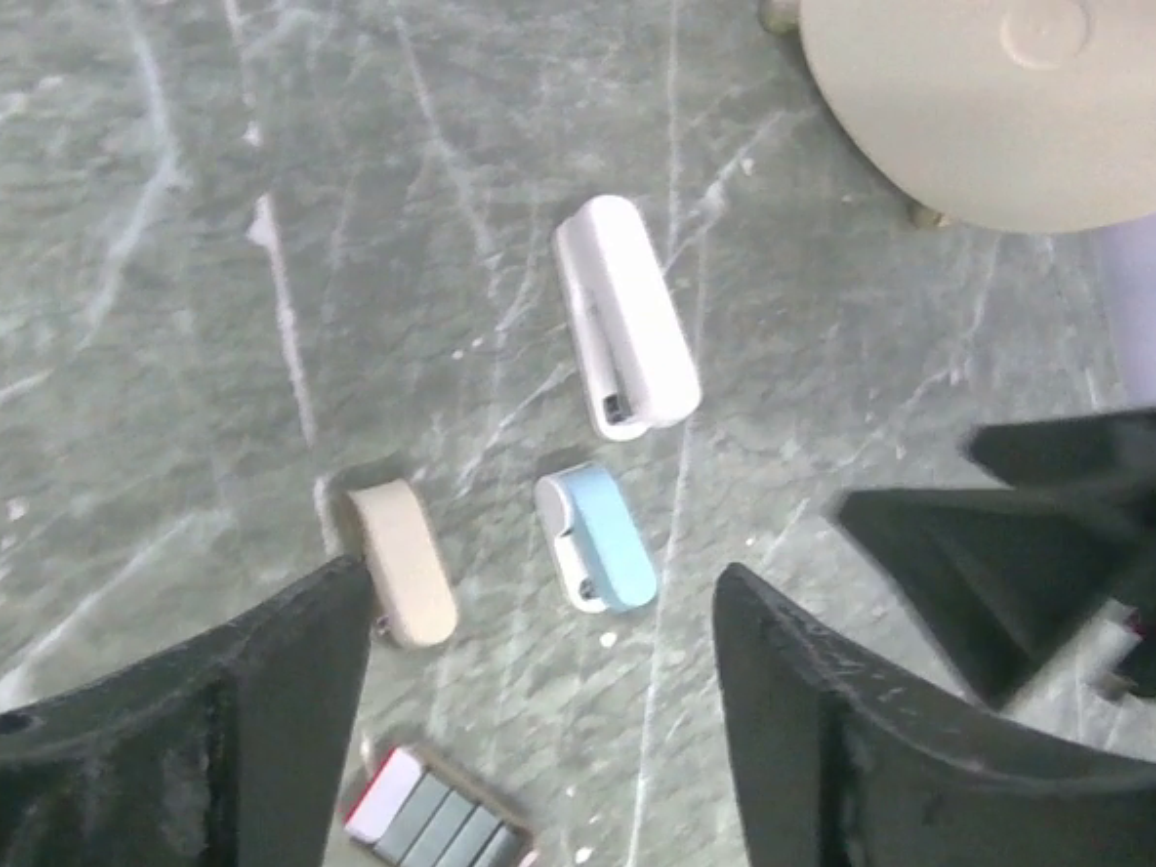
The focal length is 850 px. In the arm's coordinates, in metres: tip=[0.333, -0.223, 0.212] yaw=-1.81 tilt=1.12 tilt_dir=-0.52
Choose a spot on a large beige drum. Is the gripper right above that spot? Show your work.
Large beige drum: at (1098, 100)
Going straight down, the gripper lands at: (298, 590)
Error right in the picture ≈ 0.319 m
Error up in the picture ≈ 0.230 m
Picture right, in the arm's axes = (cos(yaw), sin(yaw)) = (cos(-1.81), sin(-1.81)) = (-0.237, -0.972)
Picture up, in the arm's axes = (-sin(yaw), cos(yaw)) = (0.972, -0.237)
Move = error right × picture right + error up × picture up = 0.319 × (-0.237, -0.972) + 0.230 × (0.972, -0.237) = (0.148, -0.365) m
New position = tip + move = (0.333, -0.223) + (0.148, -0.365) = (0.481, -0.588) m
Length of the move = √(0.148² + (-0.365)²) = 0.394 m
Lined up (within 0.02 m)? 0.394 ≥ 0.02, so no
